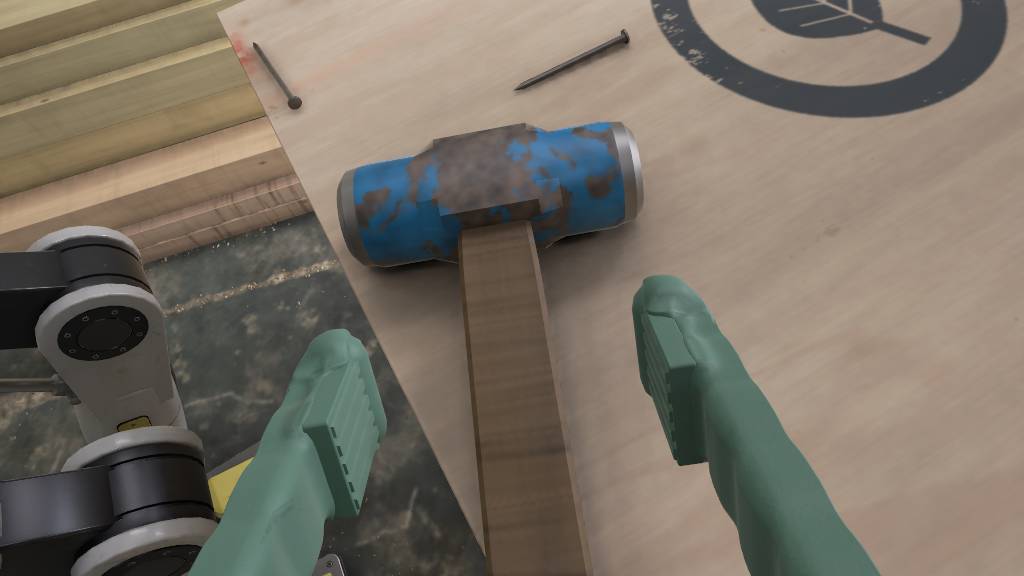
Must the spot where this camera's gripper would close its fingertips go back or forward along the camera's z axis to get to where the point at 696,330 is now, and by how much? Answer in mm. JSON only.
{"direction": "back", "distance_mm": 24}

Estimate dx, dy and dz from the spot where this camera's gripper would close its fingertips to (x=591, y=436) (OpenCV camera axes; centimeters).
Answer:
(3.1, 3.5, 7.1)

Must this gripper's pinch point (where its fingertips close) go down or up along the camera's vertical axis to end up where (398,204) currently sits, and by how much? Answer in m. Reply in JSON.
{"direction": "up", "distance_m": 0.052}

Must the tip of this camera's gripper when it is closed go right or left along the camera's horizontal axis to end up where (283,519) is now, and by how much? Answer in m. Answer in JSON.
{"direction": "left", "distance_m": 0.039}

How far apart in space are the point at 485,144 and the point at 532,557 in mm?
152

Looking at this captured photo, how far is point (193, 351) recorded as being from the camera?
3.713 ft

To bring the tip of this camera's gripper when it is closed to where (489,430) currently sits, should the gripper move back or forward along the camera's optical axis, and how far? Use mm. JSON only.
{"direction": "forward", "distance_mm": 47}

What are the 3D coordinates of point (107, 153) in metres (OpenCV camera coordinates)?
(-0.689, -0.229, 1.145)

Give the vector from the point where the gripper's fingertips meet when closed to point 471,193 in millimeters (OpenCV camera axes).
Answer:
(-14, -55, 80)

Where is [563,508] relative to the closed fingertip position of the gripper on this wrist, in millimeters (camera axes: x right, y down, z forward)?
(18, 49, 33)

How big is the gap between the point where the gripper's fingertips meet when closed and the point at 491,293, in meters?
0.07

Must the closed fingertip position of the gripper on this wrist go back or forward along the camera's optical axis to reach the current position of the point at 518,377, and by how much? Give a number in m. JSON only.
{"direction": "forward", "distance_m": 0.055}

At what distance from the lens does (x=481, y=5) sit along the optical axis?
0.37m

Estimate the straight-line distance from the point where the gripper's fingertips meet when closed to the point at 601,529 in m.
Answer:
0.09

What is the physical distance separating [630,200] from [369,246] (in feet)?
0.34

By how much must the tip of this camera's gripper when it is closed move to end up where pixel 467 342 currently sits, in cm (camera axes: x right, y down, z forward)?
(-1.4, 0.0, 6.4)

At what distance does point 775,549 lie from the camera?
9.5 cm

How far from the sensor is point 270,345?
1118mm

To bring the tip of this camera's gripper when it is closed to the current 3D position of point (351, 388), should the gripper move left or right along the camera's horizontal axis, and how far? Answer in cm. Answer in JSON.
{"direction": "left", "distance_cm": 3.6}
